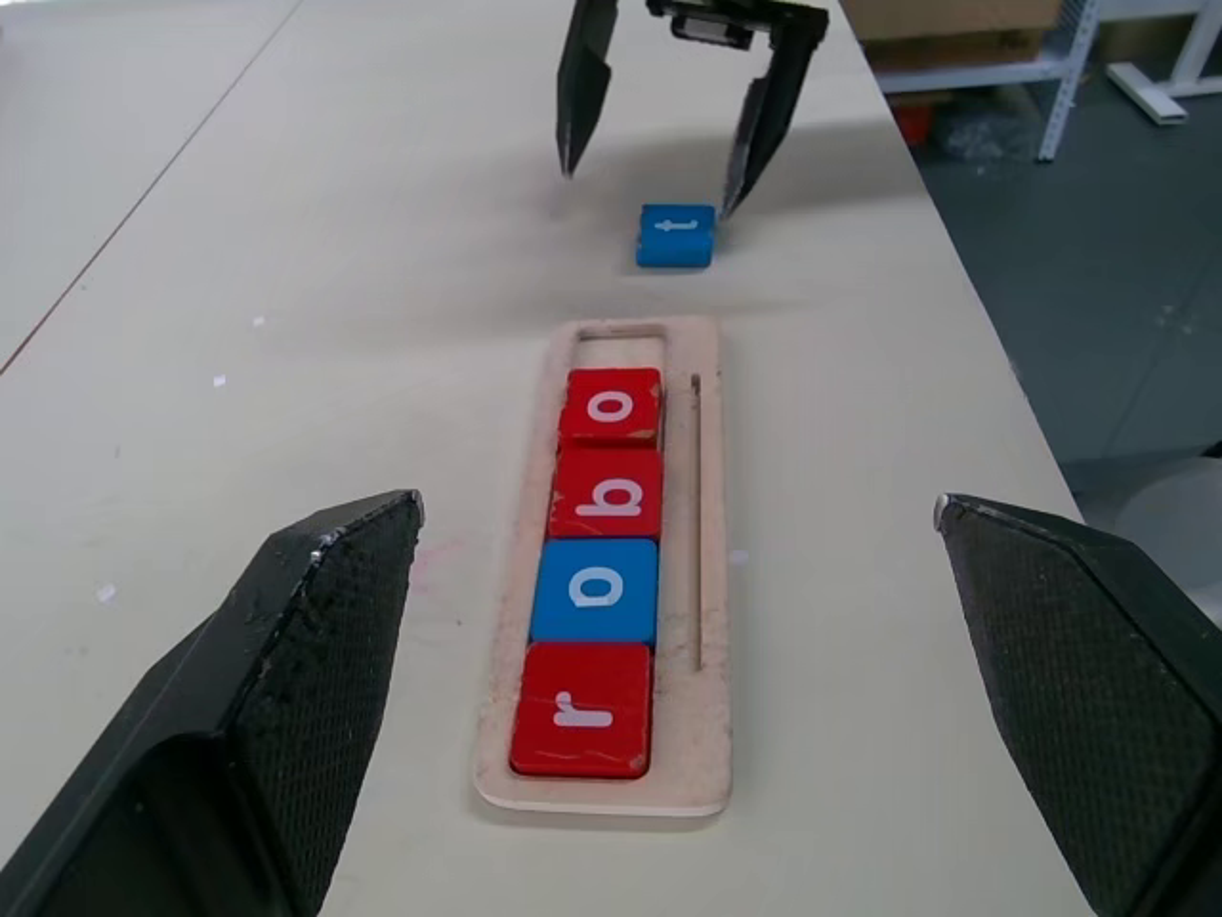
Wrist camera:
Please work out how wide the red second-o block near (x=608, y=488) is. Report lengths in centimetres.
approximately 3.1 cm

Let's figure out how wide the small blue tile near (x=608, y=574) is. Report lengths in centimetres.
approximately 3.1 cm

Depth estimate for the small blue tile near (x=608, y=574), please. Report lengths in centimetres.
approximately 19.6 cm

